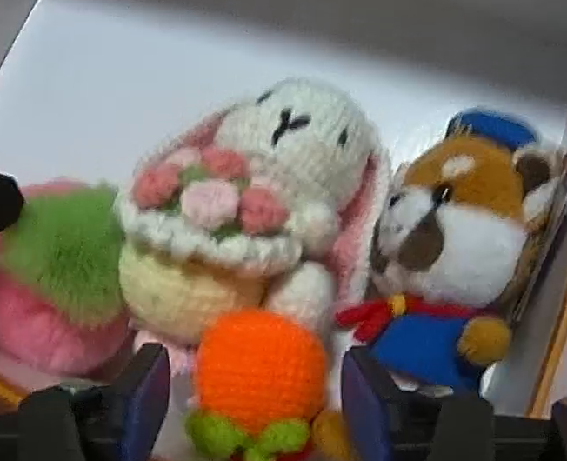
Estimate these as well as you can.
Input: Is the point at (43, 204) nearer to the point the photo was taken from than the point at (148, 103)?
Output: Yes
Input: Which sits in front relative to the camera, the point at (105, 15) or the point at (99, 262)? Reply in plain English.
Output: In this photo, of the point at (105, 15) and the point at (99, 262), the one closer to the camera is the point at (99, 262).
Input: From this vantage point, how far off is the point at (350, 187), in centimeters? Round it. Reply in plain English.
Output: The depth of the point at (350, 187) is 24 centimeters.
Input: how far away is the point at (347, 141) from the camera in this shot
Give it in centimeters. Round it. Reply in plain English.
Output: Seen from the camera, the point at (347, 141) lies at a depth of 24 centimeters.
Input: Find the distance between the point at (330, 178) and the camera. Give it in centimeters. Round it. Reply in plain English.
Output: The camera's distance to the point at (330, 178) comes out to 23 centimeters.
